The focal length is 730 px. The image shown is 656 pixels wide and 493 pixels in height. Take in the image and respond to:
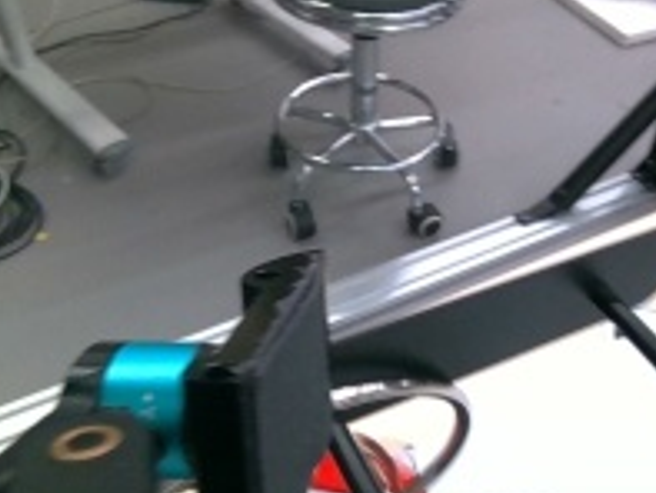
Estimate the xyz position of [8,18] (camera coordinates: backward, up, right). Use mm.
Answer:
(-1607, 464, -641)

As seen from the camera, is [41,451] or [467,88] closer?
[41,451]

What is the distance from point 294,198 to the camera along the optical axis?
1.383m

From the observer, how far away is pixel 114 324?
126.4 centimetres

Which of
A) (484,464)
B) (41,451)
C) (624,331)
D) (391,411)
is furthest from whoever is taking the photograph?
(391,411)

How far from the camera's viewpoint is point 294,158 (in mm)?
1479

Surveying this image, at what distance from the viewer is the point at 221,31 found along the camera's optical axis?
1.968 meters

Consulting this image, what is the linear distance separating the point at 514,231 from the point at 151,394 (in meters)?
1.363

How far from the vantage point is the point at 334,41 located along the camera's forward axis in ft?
5.886

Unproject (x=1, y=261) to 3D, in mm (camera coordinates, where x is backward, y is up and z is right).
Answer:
(-1368, -29, -563)

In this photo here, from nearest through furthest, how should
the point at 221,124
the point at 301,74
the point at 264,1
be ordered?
the point at 221,124, the point at 301,74, the point at 264,1

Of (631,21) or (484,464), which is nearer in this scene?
(484,464)

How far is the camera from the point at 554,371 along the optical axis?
360 mm

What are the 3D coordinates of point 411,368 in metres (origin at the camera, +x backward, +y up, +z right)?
(-0.141, -0.024, 0.017)

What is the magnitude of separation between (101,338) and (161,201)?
0.339 m

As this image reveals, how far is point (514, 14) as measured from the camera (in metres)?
2.064

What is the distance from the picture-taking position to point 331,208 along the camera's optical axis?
4.753ft

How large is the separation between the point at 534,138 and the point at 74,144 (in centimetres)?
99.5

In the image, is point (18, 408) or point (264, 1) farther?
point (264, 1)

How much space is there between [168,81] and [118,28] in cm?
30.1

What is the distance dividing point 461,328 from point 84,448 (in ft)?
0.288

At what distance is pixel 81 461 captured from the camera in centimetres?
6.6

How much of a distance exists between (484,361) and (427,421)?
20.2cm
